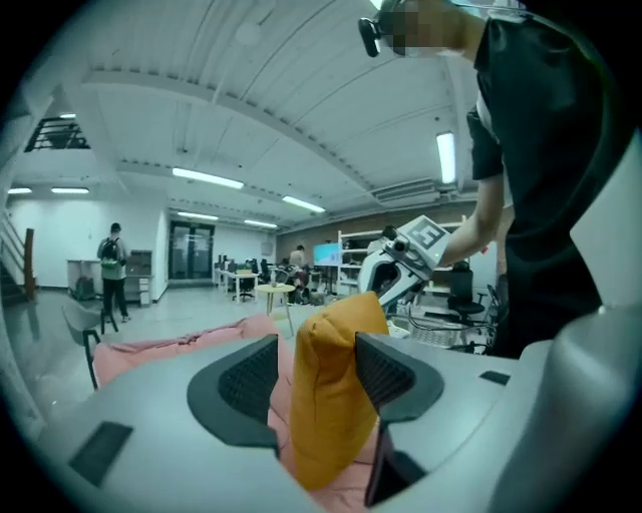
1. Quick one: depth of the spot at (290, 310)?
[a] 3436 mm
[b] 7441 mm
a
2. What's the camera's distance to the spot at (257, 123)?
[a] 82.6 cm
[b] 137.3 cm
b
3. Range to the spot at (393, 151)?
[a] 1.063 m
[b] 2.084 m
b
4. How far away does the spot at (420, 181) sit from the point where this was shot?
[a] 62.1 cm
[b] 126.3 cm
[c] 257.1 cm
c
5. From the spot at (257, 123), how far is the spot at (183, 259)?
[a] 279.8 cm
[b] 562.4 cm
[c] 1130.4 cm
b
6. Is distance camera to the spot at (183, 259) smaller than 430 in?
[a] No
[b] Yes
b
